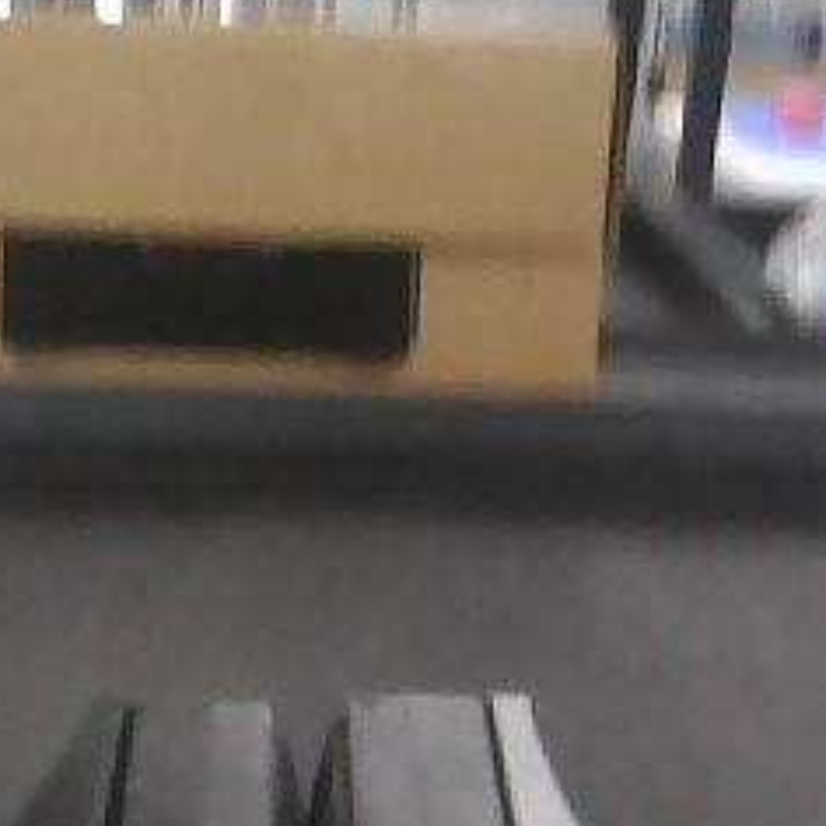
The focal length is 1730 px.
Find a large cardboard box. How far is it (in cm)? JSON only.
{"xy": [29, 197], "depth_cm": 94.1}
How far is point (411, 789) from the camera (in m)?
0.094
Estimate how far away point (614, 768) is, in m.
0.747
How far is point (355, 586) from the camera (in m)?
0.896
